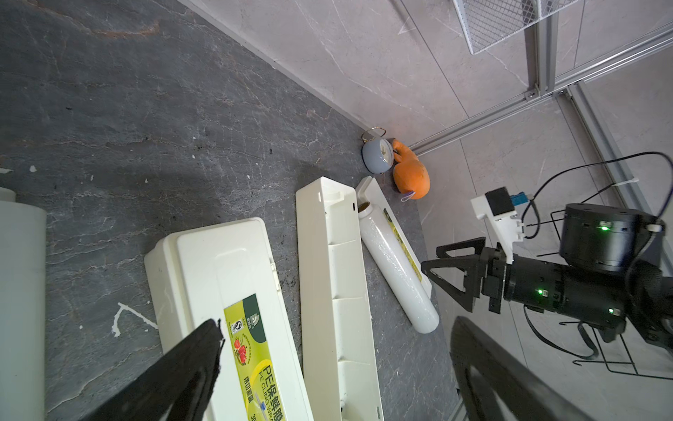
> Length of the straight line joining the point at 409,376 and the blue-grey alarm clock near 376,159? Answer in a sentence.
A straight line from the point at 409,376 to the blue-grey alarm clock near 376,159 would be 18.3 inches long.
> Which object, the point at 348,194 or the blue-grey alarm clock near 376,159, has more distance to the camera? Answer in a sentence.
Comparing the blue-grey alarm clock near 376,159 and the point at 348,194, the more distant object is the blue-grey alarm clock near 376,159.
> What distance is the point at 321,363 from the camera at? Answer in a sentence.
The camera sees the point at 321,363 at a depth of 11.6 inches.
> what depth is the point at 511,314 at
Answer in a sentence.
The point at 511,314 has a depth from the camera of 25.8 inches.
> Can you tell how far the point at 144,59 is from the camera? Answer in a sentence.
By my estimate, the point at 144,59 is 10.8 inches from the camera.
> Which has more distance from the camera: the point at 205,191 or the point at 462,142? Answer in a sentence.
For the point at 462,142 versus the point at 205,191, the deeper object is the point at 462,142.
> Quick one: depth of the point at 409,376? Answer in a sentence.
The estimated depth of the point at 409,376 from the camera is 19.9 inches.
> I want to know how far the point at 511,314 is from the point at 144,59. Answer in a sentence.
The point at 511,314 and the point at 144,59 sit about 36.5 inches from each other.
